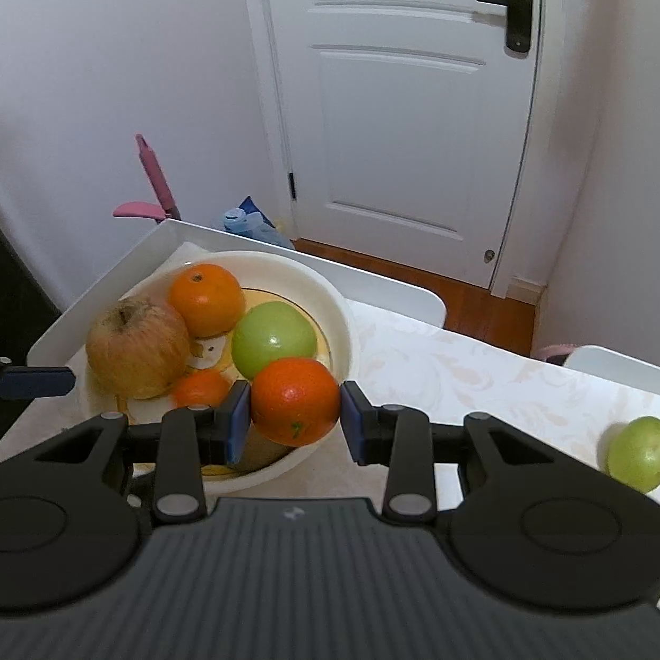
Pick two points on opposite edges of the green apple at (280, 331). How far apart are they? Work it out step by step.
True size ~ 5.3 cm
Opposite edges: (231, 350), (308, 322)
Size in the image = sqrt((308 - 231)**2 + (350 - 322)**2) = 82 px
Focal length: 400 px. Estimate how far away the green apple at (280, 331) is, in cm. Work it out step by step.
Depth = focal length * true size / size in the image = 400 * 5.3 / 82 = 25.9 cm
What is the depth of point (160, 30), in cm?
74.2
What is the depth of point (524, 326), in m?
1.161
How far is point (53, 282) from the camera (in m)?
0.739
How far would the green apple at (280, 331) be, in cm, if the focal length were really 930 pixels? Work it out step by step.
Depth = focal length * true size / size in the image = 930 * 5.3 / 82 = 60.1 cm
